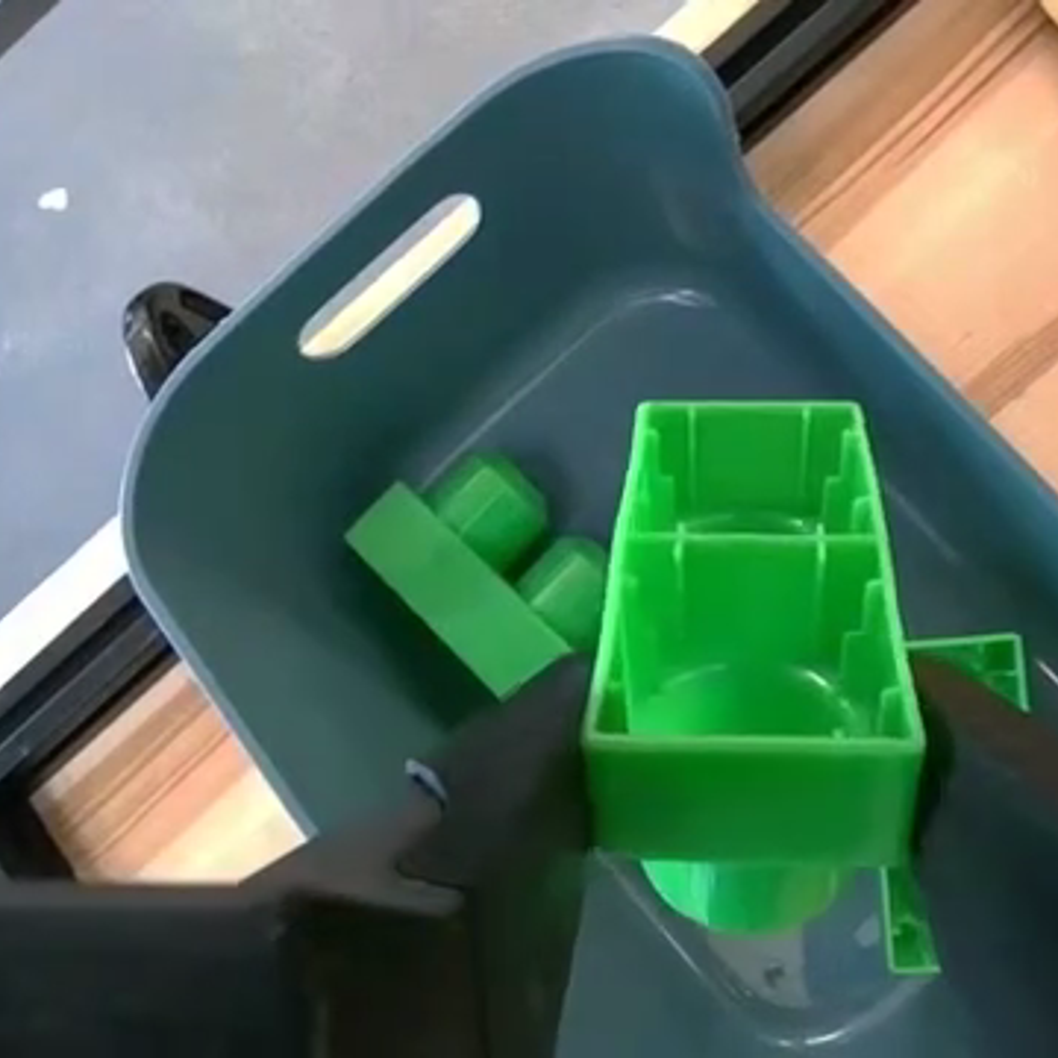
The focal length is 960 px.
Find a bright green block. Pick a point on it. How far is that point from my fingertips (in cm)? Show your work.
Where the fingertips would meet: at (756, 704), depth ~ 11.0 cm
Bright green block: at (750, 662), depth ~ 10.7 cm
Forward = object depth - fingertip depth = 10.7 - 11.0 = -0.3 cm
Right of the fingertips ~ -0.1 cm
Down from the fingertips ~ -0.5 cm
Total distance = sqrt(forward**2 + right**2 + down**2) = sqrt((-0.3)**2 + (-0.1)**2 + (-0.5)**2) = 0.6 cm
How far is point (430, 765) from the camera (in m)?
0.08
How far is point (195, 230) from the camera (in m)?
1.21
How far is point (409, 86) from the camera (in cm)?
117.6
